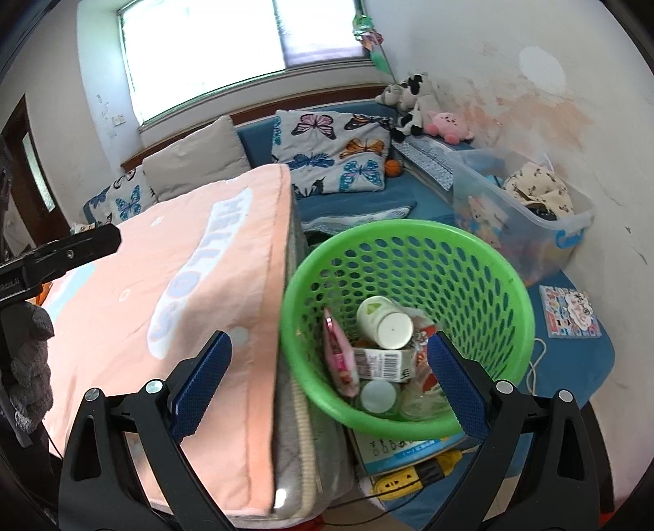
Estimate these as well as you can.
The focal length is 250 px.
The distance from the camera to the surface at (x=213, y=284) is 12.0 inches.
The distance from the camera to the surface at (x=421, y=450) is 11.5 inches.
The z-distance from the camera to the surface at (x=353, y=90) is 51.4 inches.
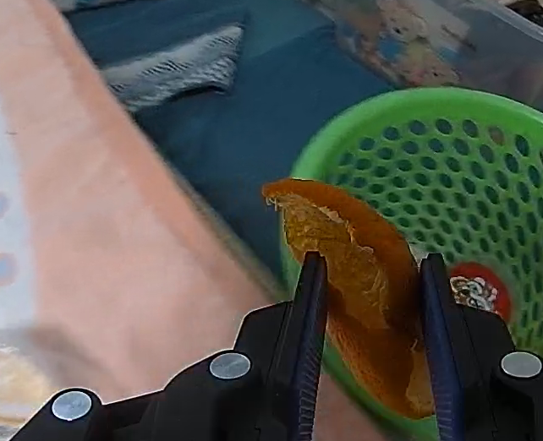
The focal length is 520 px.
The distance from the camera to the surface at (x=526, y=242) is 16.5 inches.
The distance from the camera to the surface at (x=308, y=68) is 33.2 inches.
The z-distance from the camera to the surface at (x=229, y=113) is 30.4 inches.
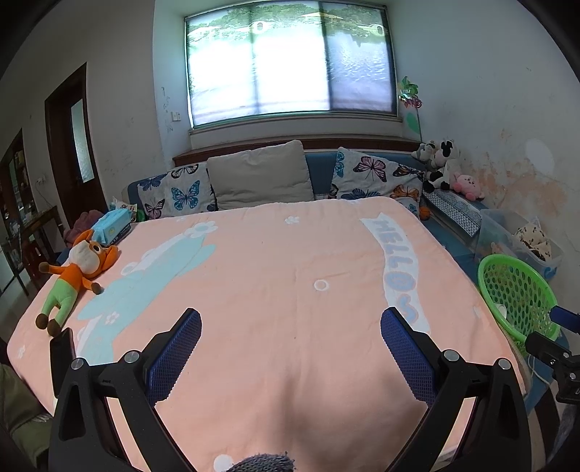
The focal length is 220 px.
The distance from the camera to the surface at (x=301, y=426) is 6.9 inches.
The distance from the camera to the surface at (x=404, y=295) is 12.8 inches.
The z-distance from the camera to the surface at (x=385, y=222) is 21.5 inches.
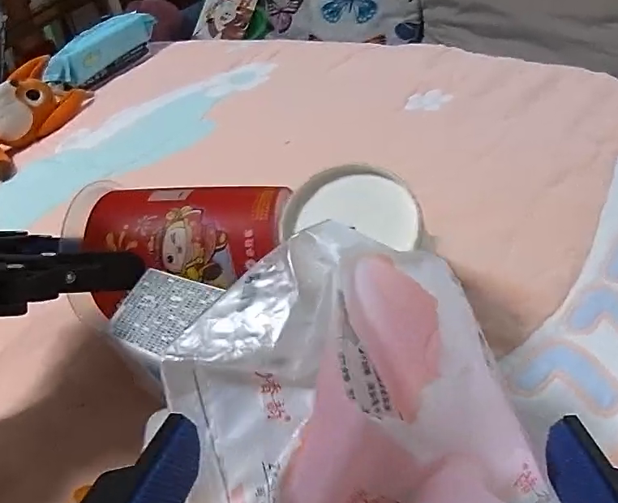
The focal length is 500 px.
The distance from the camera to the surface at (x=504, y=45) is 39.0 inches.
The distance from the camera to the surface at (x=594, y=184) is 11.6 inches.
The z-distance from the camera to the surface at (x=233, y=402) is 5.3 inches.
